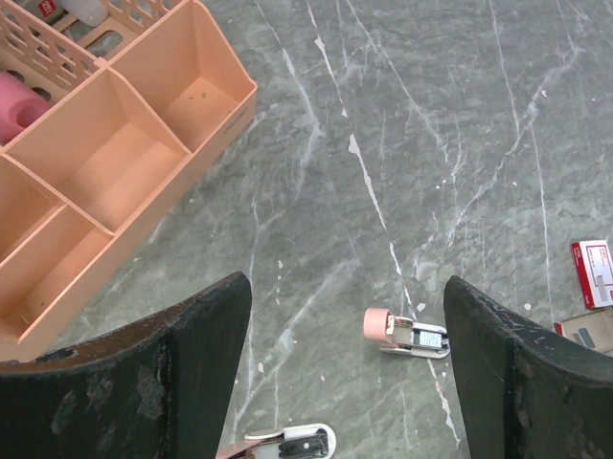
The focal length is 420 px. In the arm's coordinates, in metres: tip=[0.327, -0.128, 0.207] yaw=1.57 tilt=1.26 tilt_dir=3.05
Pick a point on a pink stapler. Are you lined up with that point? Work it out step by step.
Pink stapler: pixel (410, 338)
Spot straight below the gripper: (285, 338)
Error right in the image ≈ 0.099 m
Error up in the image ≈ 0.002 m
Image right, in the arm's axes = (cos(yaw), sin(yaw)) = (cos(1.57), sin(1.57)) = (0.001, 1.000)
Image up, in the arm's axes = (-sin(yaw), cos(yaw)) = (-1.000, 0.001)
Move = error right × image right + error up × image up = 0.099 × (0.001, 1.000) + 0.002 × (-1.000, 0.001) = (-0.002, 0.099) m
New position = tip + move = (0.327, -0.128) + (-0.002, 0.099) = (0.325, -0.029) m
Distance to move = √((-0.002)² + 0.099²) = 0.099 m
Lined up (within 0.02 m)? 0.099 ≥ 0.02, so no
